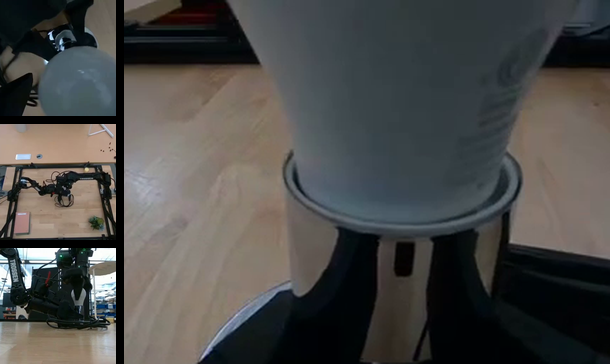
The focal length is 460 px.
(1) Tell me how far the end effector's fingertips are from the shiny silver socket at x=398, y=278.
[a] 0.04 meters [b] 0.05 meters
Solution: a
